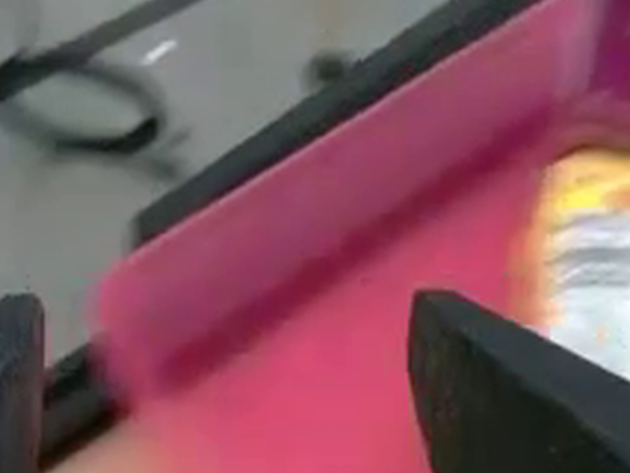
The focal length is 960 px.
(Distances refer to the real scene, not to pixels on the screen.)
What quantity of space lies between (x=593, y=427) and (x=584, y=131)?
0.280m

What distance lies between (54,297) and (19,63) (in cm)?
50.4

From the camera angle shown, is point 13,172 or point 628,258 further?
point 13,172

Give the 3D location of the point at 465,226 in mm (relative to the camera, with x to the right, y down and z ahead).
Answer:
(52, -4, 364)

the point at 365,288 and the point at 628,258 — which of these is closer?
the point at 628,258

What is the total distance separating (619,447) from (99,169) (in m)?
1.530

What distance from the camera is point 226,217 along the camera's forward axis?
11.08 inches

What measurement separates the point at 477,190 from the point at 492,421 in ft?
0.945

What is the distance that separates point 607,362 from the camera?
0.227 m

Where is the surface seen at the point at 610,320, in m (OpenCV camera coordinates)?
(0.065, 0.018, 0.234)

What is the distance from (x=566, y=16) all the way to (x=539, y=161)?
0.061 m

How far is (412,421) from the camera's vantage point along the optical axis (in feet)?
1.020

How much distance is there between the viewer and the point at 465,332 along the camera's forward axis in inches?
3.81

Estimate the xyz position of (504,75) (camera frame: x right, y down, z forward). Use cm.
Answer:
(6.4, -5.7, 34.8)

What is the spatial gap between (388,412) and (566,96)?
0.126m

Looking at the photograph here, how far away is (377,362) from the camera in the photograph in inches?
12.73

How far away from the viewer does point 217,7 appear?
6.096 feet

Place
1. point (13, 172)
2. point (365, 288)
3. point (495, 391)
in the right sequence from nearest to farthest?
point (495, 391) → point (365, 288) → point (13, 172)

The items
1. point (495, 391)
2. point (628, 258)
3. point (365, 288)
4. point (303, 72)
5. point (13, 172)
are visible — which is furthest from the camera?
point (303, 72)

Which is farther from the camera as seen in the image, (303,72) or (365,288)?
(303,72)

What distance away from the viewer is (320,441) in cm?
30.3

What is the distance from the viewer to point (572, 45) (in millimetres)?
339

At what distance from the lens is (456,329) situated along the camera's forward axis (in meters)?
0.098
